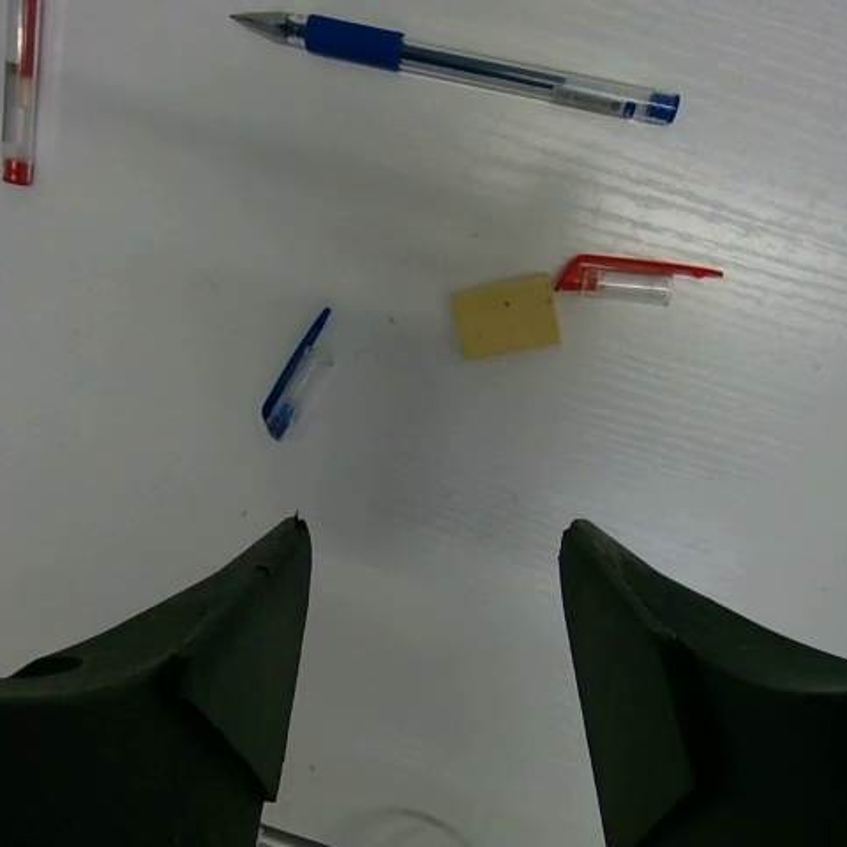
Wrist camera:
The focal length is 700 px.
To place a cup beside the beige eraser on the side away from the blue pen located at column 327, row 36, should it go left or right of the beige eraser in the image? Right.
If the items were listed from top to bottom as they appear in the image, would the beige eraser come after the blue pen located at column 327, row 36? Yes.
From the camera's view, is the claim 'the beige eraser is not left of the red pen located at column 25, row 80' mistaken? No.
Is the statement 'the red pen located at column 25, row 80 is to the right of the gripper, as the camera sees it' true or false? False.
